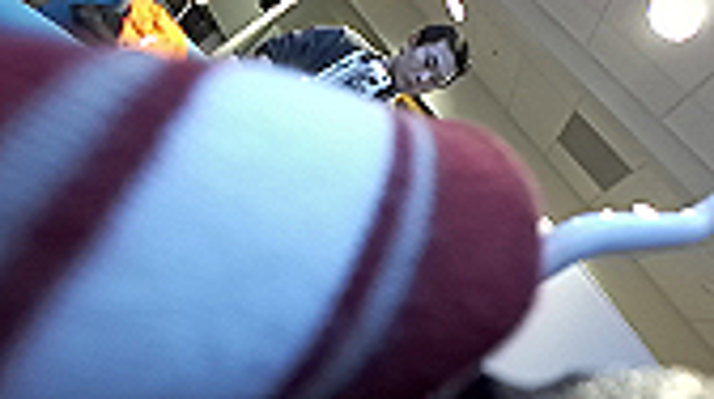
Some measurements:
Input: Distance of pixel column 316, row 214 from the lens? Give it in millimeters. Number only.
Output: 70
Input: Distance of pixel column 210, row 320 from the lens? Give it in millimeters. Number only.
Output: 64
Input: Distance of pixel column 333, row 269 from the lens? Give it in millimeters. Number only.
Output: 69
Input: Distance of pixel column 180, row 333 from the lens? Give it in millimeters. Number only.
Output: 62
